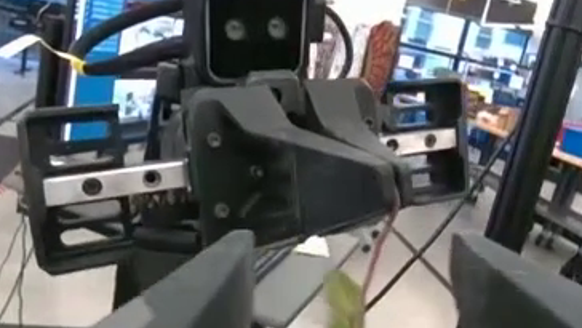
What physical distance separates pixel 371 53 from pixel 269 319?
449.9 cm

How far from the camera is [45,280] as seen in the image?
2.691 meters

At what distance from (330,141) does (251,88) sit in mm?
45

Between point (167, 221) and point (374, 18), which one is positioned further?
point (374, 18)

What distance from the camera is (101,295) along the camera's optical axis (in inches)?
104.79

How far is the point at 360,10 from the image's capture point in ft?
17.389

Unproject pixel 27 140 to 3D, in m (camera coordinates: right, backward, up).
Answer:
(-0.087, -0.173, 0.008)

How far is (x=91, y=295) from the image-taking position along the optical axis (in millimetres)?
2646

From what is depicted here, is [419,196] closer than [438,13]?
Yes

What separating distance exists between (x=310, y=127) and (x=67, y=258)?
3.91 inches

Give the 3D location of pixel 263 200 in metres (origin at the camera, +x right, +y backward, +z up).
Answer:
(-0.010, -0.183, -0.013)

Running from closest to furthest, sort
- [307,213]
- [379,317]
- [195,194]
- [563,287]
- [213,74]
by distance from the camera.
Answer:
[563,287], [307,213], [195,194], [213,74], [379,317]

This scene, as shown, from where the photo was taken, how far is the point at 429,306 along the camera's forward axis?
3.211 m

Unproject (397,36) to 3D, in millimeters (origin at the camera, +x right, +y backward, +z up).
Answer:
(1060, -5135, 1272)

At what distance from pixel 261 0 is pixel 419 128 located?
0.092m

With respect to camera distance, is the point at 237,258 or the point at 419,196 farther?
the point at 419,196

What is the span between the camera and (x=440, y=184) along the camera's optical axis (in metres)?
0.246

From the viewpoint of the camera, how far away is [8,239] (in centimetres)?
302.3

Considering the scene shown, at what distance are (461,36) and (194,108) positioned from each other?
18.173 feet

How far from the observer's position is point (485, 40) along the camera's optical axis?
5.250m

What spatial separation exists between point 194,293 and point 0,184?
13.752 feet

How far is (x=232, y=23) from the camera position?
21.5 cm

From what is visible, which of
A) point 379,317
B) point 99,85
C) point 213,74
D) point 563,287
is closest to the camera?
point 563,287
